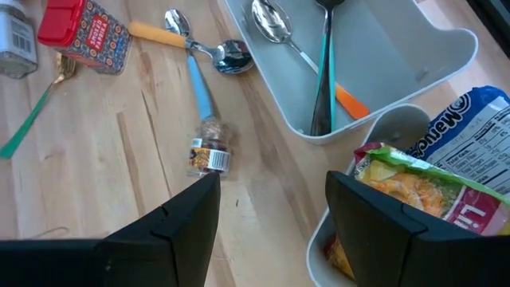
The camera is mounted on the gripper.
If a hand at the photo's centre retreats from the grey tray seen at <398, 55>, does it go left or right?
left
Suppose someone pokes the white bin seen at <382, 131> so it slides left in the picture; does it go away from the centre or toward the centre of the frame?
toward the centre
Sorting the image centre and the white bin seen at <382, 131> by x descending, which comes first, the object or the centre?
the object
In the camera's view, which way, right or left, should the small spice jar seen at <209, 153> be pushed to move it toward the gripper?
right
